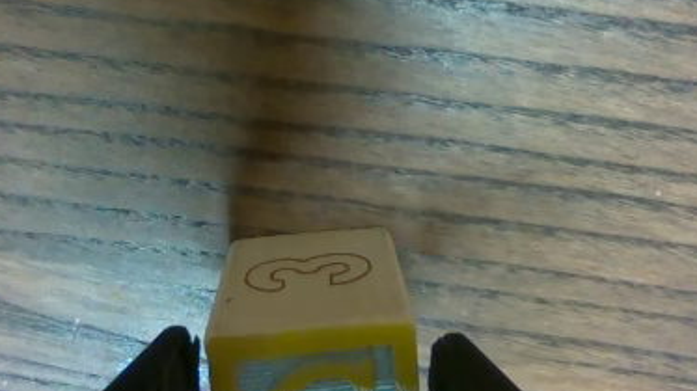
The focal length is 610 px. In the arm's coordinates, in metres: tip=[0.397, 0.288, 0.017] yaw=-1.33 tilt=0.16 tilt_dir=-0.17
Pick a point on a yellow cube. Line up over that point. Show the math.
Yellow cube: pixel (312, 345)
Going straight down, the gripper lands at: (328, 362)
Offset right in the picture ≈ -0.002 m
Offset up in the picture ≈ 0.011 m
Picture right, in the arm's axes = (cos(yaw), sin(yaw)) = (cos(-1.33), sin(-1.33)) = (0.238, -0.971)
Picture up, in the arm's axes = (-sin(yaw), cos(yaw)) = (0.971, 0.238)
Move = offset right · picture right + offset up · picture up = -0.002 · (0.238, -0.971) + 0.011 · (0.971, 0.238) = (0.010, 0.005) m
Target = tip + move = (0.397, 0.288) + (0.010, 0.005) = (0.407, 0.293) m
Length of the move = √(0.010² + 0.005²) = 0.011 m
Lined up to begin with (within 0.02 m)? 0.011 < 0.02, so yes
